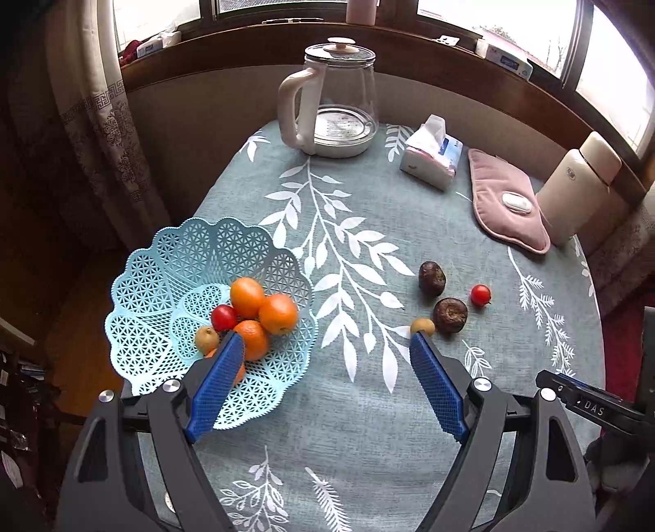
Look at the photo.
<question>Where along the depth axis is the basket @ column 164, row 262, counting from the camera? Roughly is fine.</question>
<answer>25 centimeters</answer>
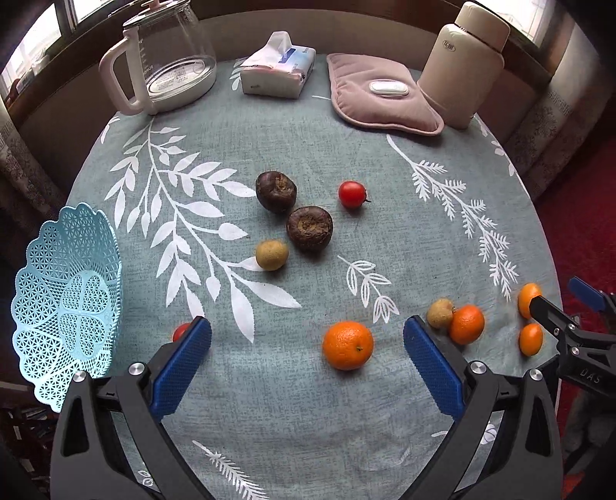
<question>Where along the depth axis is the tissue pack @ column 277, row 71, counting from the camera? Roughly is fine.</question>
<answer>26 centimeters</answer>
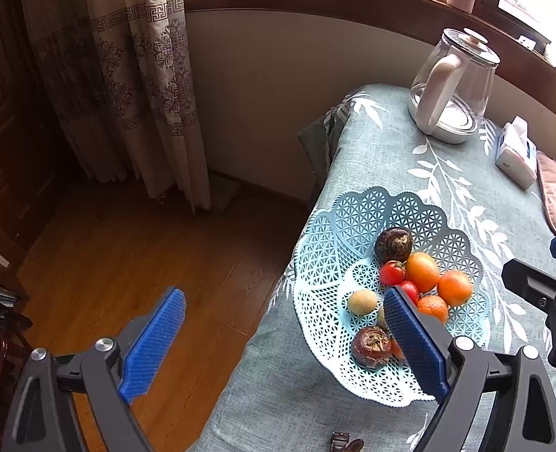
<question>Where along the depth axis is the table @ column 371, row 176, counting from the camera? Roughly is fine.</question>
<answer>33 centimeters</answer>
